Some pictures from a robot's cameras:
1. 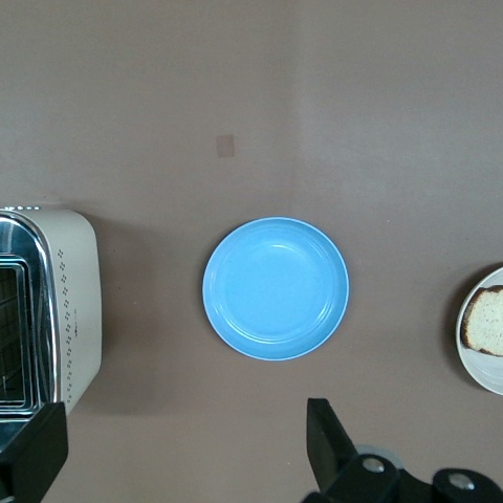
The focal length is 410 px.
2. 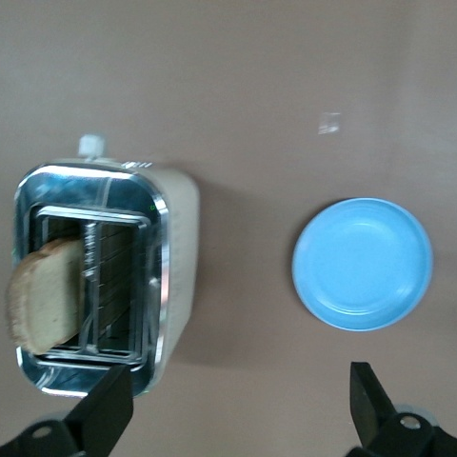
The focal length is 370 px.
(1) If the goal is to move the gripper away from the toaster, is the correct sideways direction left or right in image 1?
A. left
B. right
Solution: B. right
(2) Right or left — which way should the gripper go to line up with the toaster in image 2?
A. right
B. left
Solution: B. left
